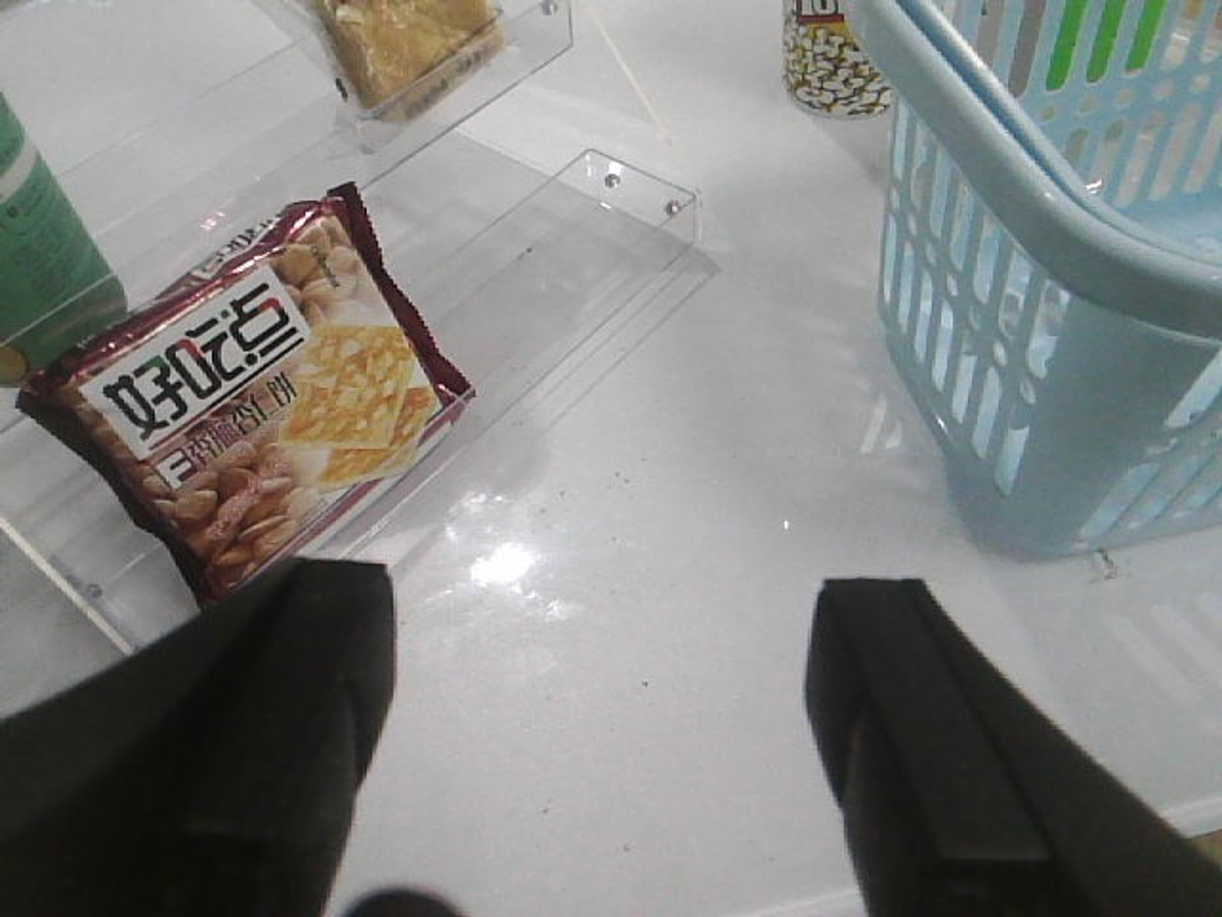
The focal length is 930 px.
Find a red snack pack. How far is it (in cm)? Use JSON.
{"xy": [281, 383], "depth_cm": 37.1}
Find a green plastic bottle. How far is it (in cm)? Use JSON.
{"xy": [62, 295], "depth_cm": 34.4}
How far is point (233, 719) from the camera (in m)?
0.083
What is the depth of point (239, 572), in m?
0.380
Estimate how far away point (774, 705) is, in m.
0.361
